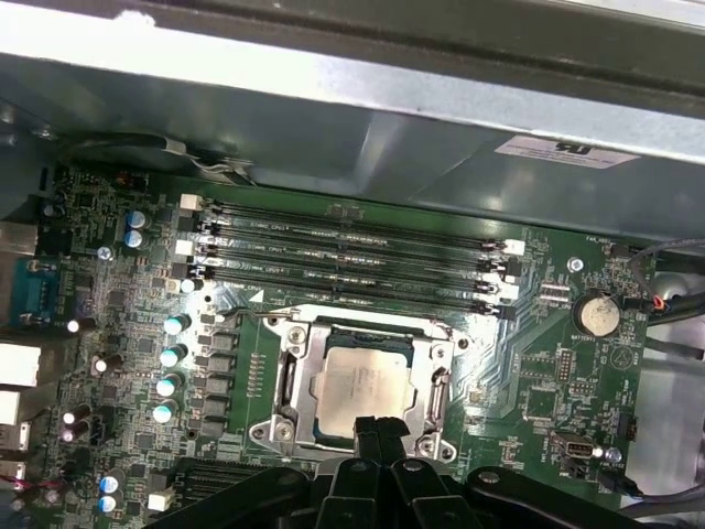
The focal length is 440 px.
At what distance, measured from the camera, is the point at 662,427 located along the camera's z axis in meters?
0.240

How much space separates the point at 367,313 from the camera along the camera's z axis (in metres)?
0.213

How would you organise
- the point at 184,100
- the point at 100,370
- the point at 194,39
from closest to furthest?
the point at 194,39 < the point at 184,100 < the point at 100,370

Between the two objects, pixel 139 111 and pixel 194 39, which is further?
pixel 139 111

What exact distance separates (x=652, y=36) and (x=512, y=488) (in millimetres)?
95

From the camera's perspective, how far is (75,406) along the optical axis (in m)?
0.206

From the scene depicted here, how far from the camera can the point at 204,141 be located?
0.160m

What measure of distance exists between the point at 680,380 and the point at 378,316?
17.7 cm

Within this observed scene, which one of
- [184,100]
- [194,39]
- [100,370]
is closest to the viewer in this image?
[194,39]

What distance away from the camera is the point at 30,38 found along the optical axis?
6.0 centimetres

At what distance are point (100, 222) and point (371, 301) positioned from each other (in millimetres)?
134

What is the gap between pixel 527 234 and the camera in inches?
8.59

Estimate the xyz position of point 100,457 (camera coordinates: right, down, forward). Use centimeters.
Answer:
(-12.0, 9.1, 20.8)

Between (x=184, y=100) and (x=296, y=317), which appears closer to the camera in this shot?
(x=184, y=100)

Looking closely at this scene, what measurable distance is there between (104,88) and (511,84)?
4.19 inches

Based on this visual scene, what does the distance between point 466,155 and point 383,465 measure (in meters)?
0.088

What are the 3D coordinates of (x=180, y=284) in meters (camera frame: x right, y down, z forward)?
(-0.080, 0.007, 0.206)

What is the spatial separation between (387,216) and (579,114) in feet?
0.486

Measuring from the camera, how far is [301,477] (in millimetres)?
106

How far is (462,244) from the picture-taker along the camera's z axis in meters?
0.214

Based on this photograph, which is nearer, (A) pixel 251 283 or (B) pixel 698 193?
(B) pixel 698 193

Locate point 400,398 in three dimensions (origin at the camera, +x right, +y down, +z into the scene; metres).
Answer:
(0.024, 0.061, 0.208)

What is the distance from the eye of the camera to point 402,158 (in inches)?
5.23
